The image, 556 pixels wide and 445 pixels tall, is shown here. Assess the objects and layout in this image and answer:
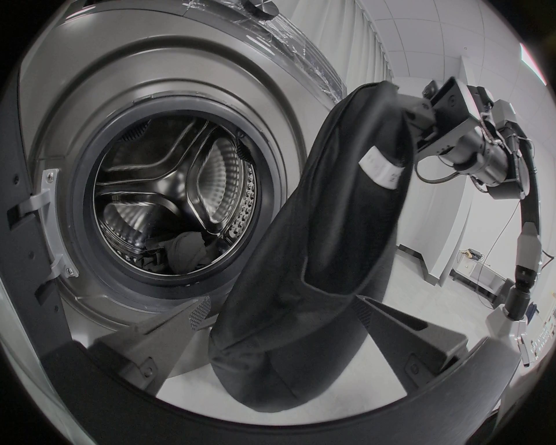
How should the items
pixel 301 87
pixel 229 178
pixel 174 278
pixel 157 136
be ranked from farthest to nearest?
1. pixel 229 178
2. pixel 157 136
3. pixel 174 278
4. pixel 301 87

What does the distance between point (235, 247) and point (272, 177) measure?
0.184 m

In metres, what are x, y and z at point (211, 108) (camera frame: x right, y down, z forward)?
(-0.078, -0.133, 0.141)

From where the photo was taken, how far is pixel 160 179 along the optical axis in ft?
1.099

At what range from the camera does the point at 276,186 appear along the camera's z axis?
262mm

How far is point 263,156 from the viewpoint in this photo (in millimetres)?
221

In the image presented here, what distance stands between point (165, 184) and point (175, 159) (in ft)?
0.247

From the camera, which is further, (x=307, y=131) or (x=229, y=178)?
(x=229, y=178)

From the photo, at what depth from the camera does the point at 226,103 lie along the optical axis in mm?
152

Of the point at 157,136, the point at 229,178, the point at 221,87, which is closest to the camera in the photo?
the point at 221,87

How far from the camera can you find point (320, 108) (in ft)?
0.816

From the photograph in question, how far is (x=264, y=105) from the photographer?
188 mm

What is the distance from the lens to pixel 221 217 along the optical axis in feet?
1.770

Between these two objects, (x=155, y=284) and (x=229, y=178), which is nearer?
(x=155, y=284)

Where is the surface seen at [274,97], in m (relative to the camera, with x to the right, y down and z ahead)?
(-0.006, -0.189, 0.188)

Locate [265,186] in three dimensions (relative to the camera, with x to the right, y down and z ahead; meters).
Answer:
(-0.022, -0.065, 0.269)

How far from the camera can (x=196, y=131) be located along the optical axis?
0.369 m

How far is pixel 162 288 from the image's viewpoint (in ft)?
0.705

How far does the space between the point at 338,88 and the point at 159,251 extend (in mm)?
532

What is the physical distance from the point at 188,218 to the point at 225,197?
0.153 metres

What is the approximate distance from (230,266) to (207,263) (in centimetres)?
5.8

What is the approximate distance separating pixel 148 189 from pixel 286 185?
0.370 m

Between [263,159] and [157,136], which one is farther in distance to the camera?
[157,136]
